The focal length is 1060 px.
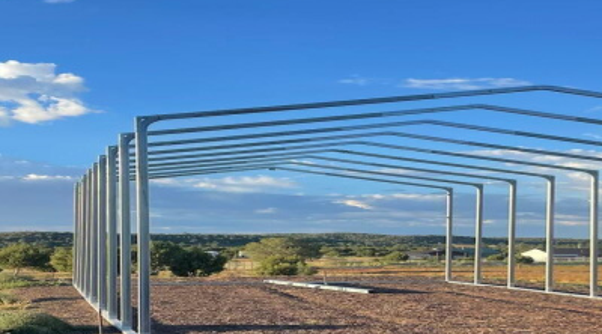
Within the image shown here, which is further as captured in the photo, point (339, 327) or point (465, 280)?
point (465, 280)

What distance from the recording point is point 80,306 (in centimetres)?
2622

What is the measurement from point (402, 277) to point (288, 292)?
12.5m

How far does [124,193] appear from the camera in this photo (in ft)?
54.9

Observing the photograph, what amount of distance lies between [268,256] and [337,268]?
17.6 m

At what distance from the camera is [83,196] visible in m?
31.8

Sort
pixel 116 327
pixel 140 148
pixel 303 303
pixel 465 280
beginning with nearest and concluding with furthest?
1. pixel 140 148
2. pixel 116 327
3. pixel 303 303
4. pixel 465 280

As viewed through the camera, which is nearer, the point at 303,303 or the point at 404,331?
the point at 404,331

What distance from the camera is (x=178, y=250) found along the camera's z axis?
167 feet

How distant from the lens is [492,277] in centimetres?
4421

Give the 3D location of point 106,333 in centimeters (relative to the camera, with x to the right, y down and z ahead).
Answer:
(-328, 282, 1813)

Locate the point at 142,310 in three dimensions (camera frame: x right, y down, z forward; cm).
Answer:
(-237, 216, 1603)

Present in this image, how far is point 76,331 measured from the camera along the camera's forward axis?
18.5 m

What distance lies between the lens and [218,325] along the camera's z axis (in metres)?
19.3

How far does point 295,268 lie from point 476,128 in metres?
28.9

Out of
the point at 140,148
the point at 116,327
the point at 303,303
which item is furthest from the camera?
the point at 303,303

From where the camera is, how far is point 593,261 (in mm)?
26441

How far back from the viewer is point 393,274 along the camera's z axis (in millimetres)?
49308

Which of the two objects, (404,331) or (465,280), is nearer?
(404,331)

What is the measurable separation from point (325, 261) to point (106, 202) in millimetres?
58783

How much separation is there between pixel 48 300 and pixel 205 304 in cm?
540

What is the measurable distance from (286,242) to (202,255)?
9.77 m

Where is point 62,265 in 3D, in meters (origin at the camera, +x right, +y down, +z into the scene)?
(-13.09, 5.48, 59.49)
